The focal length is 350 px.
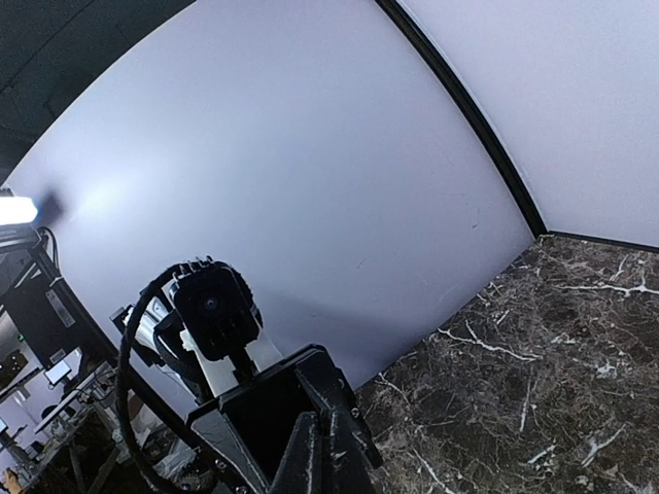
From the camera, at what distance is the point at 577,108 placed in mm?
456

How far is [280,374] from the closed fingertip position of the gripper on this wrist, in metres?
0.105

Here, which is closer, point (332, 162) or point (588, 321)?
point (588, 321)

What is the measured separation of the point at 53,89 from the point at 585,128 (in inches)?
144.56

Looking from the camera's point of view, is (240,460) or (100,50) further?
(100,50)

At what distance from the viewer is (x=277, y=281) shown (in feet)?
2.431

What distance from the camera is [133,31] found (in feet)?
7.887

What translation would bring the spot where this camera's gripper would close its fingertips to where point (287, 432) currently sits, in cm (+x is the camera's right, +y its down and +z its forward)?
(-1.9, 5.5, 9.1)

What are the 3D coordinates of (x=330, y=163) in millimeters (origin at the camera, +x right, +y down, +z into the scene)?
(22, -178, 726)

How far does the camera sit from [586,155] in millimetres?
500

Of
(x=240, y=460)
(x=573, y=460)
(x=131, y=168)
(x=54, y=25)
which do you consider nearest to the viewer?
(x=240, y=460)

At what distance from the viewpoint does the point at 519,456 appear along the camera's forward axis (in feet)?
1.123

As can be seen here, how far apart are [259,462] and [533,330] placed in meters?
0.526

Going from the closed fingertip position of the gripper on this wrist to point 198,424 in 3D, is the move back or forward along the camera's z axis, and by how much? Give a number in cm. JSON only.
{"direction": "forward", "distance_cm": 7.9}

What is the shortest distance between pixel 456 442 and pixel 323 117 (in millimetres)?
652

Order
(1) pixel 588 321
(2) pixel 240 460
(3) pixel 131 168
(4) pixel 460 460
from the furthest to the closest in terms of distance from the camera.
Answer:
(3) pixel 131 168 → (1) pixel 588 321 → (4) pixel 460 460 → (2) pixel 240 460

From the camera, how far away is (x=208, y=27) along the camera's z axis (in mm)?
659

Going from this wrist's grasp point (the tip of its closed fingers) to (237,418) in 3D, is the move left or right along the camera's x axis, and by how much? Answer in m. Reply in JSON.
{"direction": "left", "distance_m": 0.046}

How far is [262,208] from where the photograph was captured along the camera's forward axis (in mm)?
721

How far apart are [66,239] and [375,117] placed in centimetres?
76.0

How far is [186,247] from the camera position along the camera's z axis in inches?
28.07

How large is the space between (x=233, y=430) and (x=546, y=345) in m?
0.507

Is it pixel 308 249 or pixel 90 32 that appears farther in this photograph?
pixel 90 32

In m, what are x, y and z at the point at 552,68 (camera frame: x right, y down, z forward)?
(0.389, -0.300, 0.448)

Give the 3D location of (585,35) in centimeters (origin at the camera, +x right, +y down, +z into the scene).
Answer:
(38.4, -30.7, 34.4)

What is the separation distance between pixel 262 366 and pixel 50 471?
3.665m

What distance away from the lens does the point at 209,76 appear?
0.675 m
